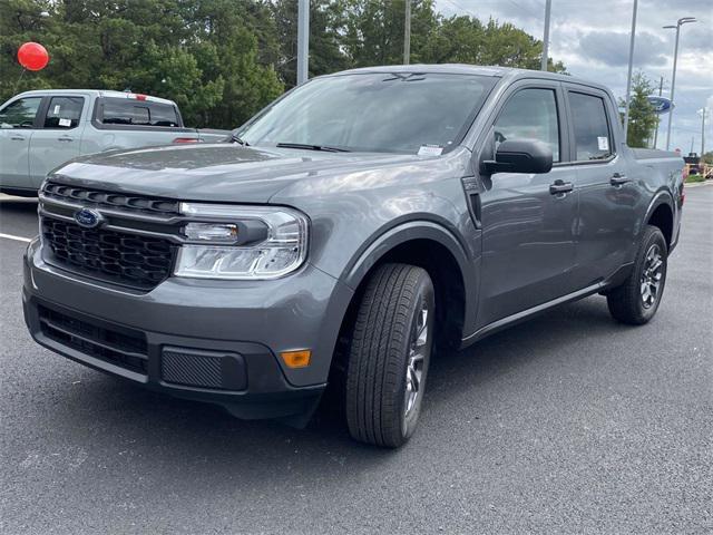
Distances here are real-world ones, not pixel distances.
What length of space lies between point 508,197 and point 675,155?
3206mm

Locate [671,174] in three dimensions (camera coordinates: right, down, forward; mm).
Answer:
(2491, -736, 5902)

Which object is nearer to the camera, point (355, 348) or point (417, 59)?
point (355, 348)

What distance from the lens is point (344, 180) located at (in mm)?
3037

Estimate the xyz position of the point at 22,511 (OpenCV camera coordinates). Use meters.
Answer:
(-1.21, 0.88, 2.70)

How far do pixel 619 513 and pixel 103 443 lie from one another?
7.11 ft

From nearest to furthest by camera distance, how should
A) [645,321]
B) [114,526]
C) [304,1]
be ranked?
[114,526], [645,321], [304,1]

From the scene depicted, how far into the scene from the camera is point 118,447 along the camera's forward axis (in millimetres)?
3227

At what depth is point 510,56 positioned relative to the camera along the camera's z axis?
6600 cm

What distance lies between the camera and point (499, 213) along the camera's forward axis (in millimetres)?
3771

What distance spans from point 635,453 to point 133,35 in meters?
39.5

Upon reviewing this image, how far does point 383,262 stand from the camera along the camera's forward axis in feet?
10.8

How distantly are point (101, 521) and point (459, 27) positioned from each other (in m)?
64.4

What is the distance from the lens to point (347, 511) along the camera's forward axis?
110 inches

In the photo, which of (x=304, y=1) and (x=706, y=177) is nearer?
(x=304, y=1)

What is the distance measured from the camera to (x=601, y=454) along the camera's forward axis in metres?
3.40

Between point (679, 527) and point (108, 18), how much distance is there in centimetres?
4088

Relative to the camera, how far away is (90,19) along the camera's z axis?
39.9 metres

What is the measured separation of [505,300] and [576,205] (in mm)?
912

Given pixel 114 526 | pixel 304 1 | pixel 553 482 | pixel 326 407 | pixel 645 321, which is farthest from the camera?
pixel 304 1

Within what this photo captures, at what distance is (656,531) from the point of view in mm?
2760

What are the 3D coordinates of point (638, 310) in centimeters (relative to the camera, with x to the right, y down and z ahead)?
(215, 33, 568)

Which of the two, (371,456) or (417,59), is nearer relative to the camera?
(371,456)
